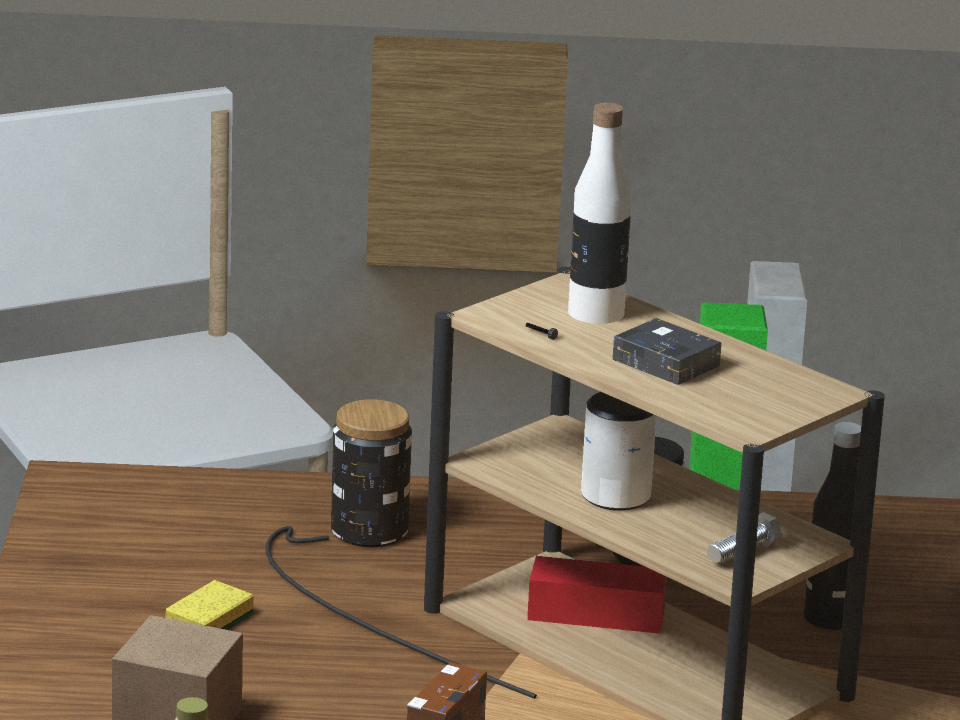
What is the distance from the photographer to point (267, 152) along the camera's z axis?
7.173m

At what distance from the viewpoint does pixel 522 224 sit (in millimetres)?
6585

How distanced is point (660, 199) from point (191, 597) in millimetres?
3459

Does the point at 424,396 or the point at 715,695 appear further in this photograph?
the point at 424,396

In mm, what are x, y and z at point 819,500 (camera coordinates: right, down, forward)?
(368, 153, 3680)

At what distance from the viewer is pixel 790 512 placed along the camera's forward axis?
3.980m

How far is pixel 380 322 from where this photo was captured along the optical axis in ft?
20.921

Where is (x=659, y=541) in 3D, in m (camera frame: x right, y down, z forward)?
(0.185, 0.187, 3.498)

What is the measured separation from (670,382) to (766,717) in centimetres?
37.0

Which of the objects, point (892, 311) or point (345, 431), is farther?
point (892, 311)

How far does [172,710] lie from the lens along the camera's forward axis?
3.415 meters

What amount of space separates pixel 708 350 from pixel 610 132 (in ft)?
0.819

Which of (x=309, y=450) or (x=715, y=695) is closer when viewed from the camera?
(x=715, y=695)

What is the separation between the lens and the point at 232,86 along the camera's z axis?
7.541 meters

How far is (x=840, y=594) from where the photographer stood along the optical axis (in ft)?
12.151

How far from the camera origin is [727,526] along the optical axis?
353.5 cm

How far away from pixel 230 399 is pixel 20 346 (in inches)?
53.24
